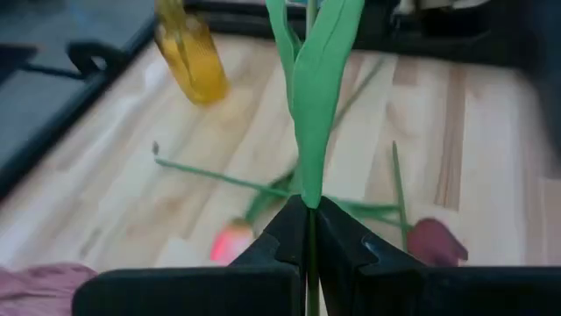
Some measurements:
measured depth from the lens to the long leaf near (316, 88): 3.5 in.
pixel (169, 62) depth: 13.6 in.
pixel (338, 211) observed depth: 3.5 in.
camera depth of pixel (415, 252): 9.3 in.
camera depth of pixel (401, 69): 14.9 in.
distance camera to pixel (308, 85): 3.5 in.
